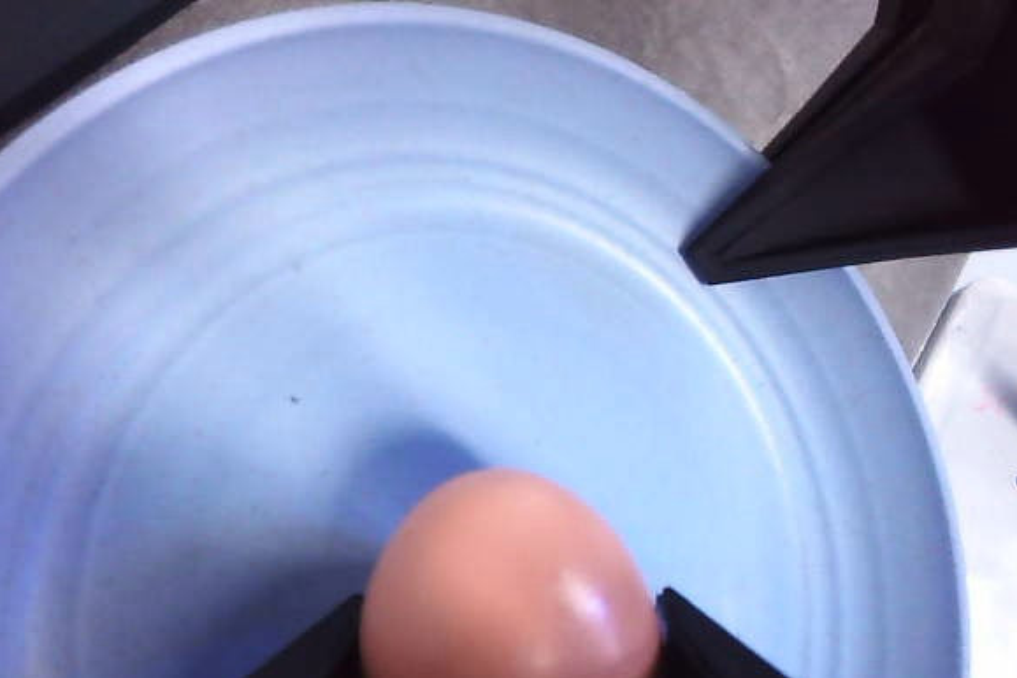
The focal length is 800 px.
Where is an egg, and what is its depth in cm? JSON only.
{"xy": [512, 622], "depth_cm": 9.4}
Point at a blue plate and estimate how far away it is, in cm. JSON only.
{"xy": [329, 262], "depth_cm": 14.1}
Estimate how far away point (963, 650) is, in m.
0.16
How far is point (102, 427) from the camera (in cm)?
12.1
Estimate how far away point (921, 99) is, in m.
0.12
